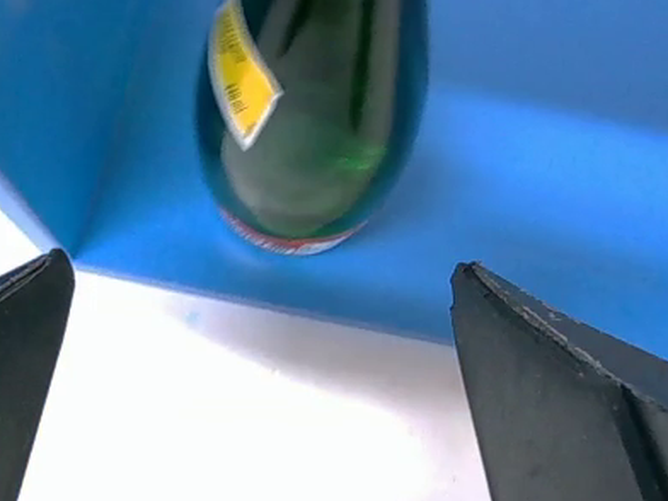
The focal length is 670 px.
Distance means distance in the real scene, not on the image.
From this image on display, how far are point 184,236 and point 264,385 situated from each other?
6.4cm

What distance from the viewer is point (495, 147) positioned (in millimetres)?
289

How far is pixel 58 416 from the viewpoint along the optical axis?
23.8cm

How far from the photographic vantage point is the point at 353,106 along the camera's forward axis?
173mm

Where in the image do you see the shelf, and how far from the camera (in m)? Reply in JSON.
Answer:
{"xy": [595, 174], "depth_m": 0.292}

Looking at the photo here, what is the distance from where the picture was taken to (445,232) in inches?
10.77

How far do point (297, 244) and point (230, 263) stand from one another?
0.104 ft

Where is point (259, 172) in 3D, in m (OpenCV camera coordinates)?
(-0.022, -0.023, 0.199)

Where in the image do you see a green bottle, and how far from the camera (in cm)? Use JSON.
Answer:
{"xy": [321, 72], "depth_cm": 16.2}

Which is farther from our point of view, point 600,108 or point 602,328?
point 600,108

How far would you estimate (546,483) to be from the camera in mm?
101

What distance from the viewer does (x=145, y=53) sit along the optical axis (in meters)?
0.274

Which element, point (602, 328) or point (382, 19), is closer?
point (382, 19)

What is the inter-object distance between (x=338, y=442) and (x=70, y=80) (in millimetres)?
157

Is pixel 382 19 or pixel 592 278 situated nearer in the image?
pixel 382 19

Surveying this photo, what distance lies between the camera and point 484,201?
0.280m

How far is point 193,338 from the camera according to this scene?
254 millimetres

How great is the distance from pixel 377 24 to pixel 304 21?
17 millimetres

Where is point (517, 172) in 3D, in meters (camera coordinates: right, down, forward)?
(0.077, -0.033, 0.286)
